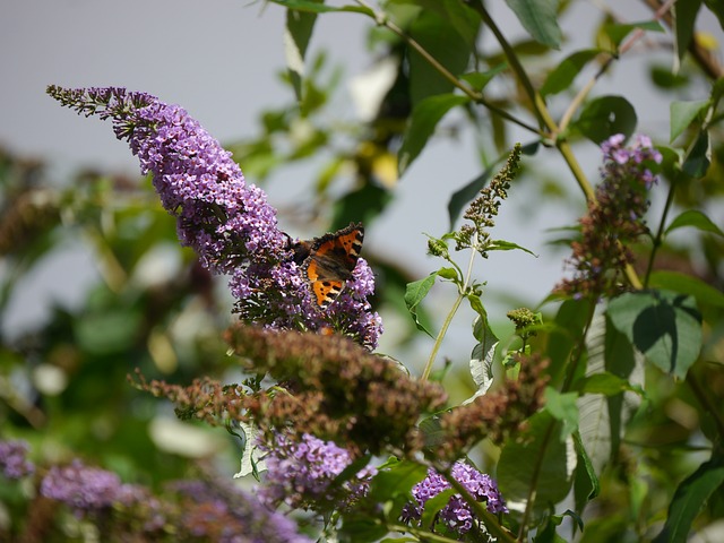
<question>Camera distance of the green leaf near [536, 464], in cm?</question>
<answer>59.4 centimeters</answer>
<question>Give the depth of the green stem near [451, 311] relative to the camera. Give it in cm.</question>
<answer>65.4 centimeters</answer>
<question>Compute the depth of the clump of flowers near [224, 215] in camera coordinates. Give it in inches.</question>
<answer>26.1 inches</answer>
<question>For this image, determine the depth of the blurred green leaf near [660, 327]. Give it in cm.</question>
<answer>63.9 centimeters</answer>
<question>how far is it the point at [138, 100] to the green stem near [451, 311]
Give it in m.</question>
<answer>0.175 meters</answer>
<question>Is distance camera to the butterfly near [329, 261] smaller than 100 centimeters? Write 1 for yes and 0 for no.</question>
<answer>1</answer>
